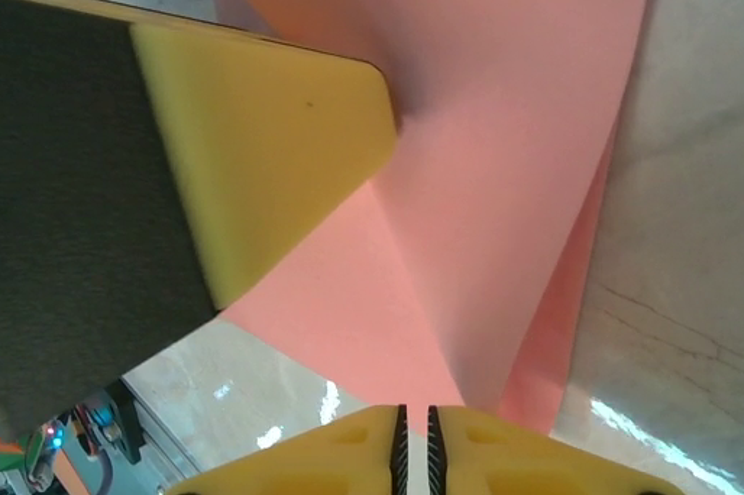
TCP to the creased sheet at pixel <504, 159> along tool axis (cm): 1.7
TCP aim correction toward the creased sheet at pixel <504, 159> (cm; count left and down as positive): (-1.3, -4.1)
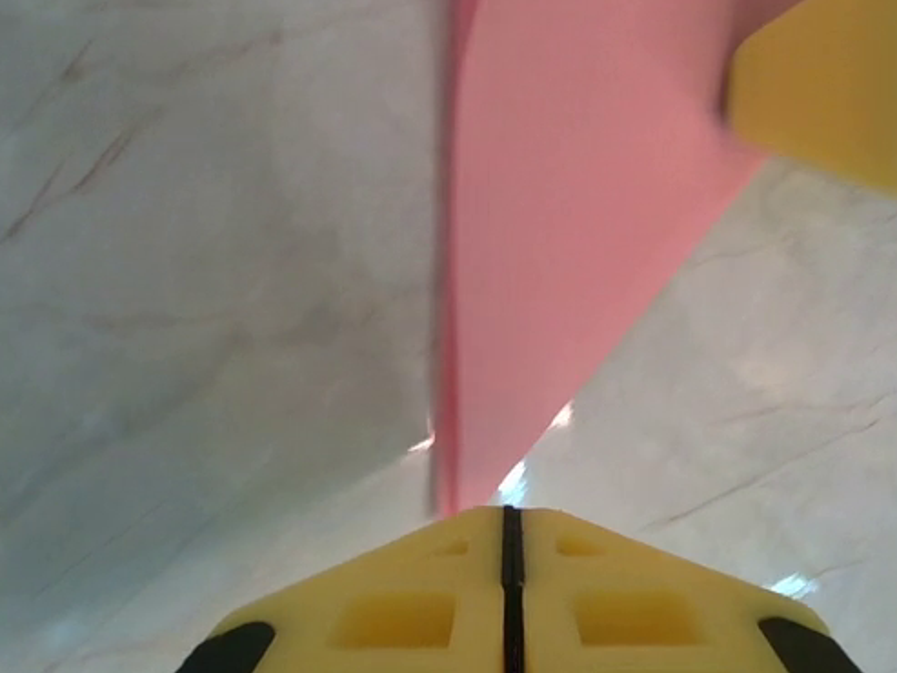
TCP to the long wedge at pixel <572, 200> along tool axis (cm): 3.6
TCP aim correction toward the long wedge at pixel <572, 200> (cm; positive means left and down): (-0.9, -3.4)
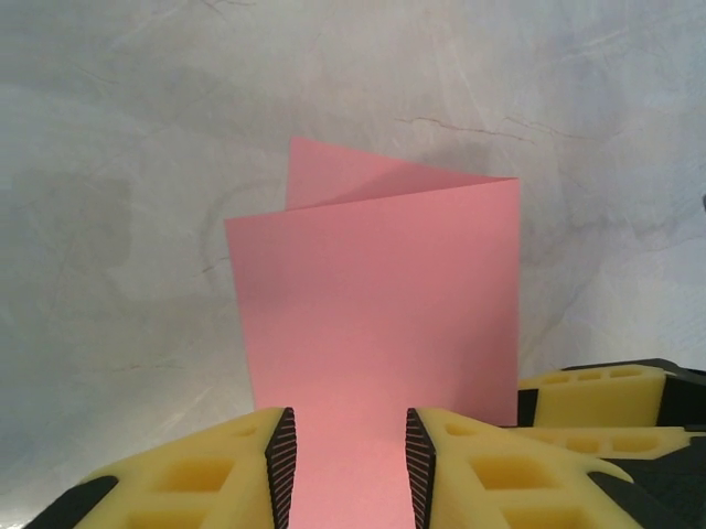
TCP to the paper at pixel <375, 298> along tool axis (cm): 4.7
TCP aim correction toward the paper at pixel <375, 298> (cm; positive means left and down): (-0.8, -0.5)
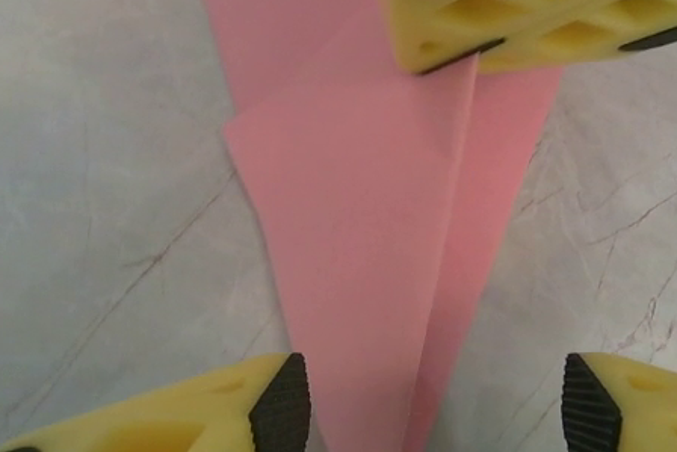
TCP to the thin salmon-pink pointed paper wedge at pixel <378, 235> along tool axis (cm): 3.8
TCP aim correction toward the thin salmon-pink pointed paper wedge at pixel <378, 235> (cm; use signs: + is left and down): (1.1, -0.3)
